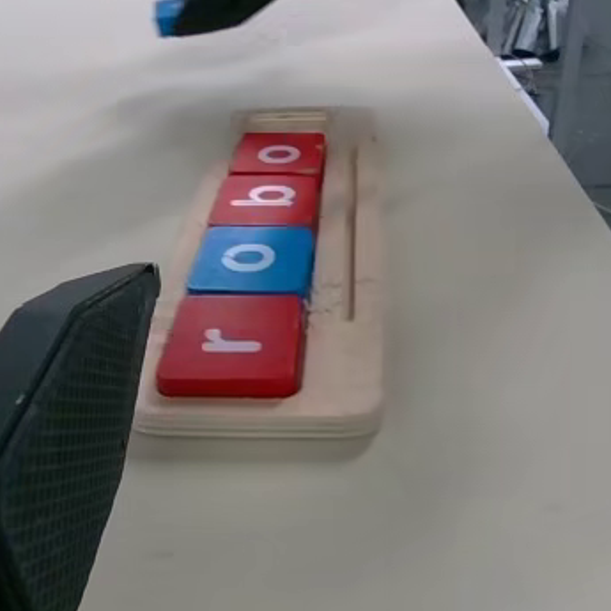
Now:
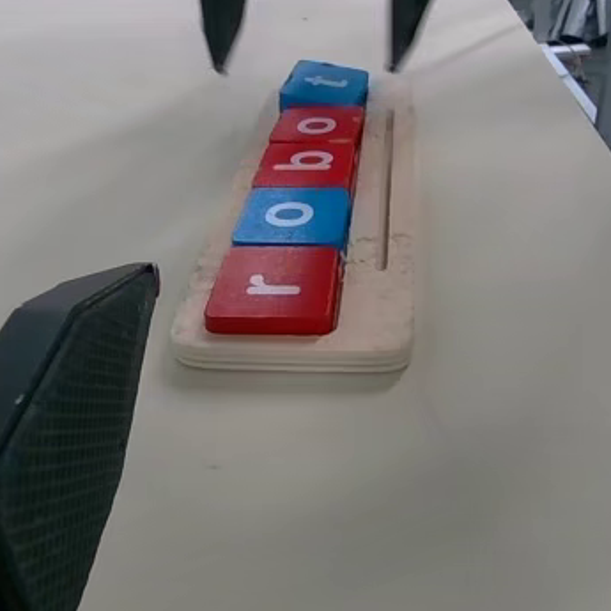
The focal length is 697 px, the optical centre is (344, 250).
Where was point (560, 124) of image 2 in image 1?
[528, 156]
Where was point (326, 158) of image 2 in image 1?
[288, 193]
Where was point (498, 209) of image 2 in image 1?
[468, 249]
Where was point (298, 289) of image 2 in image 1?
[258, 345]
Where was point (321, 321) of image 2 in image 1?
[284, 381]
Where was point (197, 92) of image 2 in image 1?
[149, 117]
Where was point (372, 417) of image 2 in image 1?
[342, 489]
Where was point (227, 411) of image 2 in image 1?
[182, 485]
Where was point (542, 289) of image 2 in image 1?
[518, 339]
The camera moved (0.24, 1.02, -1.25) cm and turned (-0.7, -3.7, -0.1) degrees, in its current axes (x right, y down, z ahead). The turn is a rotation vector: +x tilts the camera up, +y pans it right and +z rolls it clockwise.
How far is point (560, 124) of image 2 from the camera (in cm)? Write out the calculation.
In image 1: (528, 156)
Lens distortion: small
Without the rotation = (528, 156) rotated by (0.7, 3.7, 0.1) degrees = (578, 146)
Parallax in y = 146 − 124 = 22 px
Pixels from centre = 146 − 250 = -104 px
Depth = (focal length × move down − pixels from centre × move ahead) / parallax = (697 × 1.02 − (-104) × (-1.25)) / 22 = (710.94 − 130) / 22 = 580.94 / 22 = 26.4 cm
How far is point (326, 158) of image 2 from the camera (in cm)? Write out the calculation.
In image 1: (288, 193)
Lens distortion: small
Without the rotation = (288, 193) rotated by (0.7, 3.7, 0.1) degrees = (333, 185)
Parallax in y = 185 − 158 = 27 px
Pixels from centre = 185 − 250 = -65 px
Depth = (focal length × move down − pixels from centre × move ahead) / parallax = (697 × 1.02 − (-65) × (-1.25)) / 27 = (710.94 − 81.25) / 27 = 629.69 / 27 = 23.3 cm
